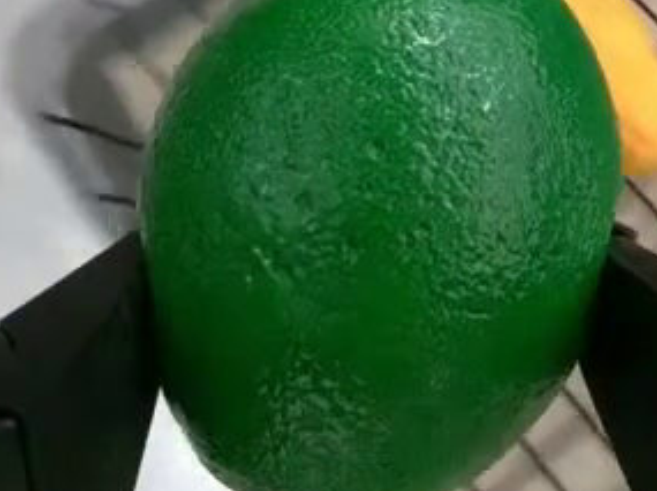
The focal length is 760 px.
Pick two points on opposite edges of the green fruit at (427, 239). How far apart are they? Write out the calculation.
Actual span ~ 5.5 cm
Opposite edges: (146, 177), (596, 277)
Apparent span = sqrt((596 - 146)**2 + (277 - 177)**2) = 461 px
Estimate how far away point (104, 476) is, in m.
0.08
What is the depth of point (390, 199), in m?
0.08
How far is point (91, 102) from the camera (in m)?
0.33
